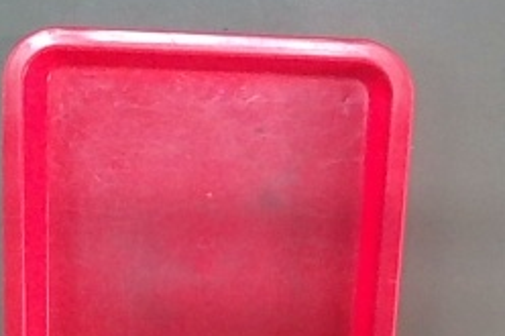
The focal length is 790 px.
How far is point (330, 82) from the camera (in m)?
0.529
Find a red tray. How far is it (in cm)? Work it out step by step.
Pixel: (202, 192)
Endpoints: (5, 266), (397, 279)
Apparent size = √((397 − 5)² + (279 − 266)²) = 392 px
True size ≈ 26.2 cm
Depth = focal length × true size ÷ apparent size = 790 × 26.2 ÷ 392 = 52.8 cm
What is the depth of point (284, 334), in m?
0.562
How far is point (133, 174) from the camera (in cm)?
54.1
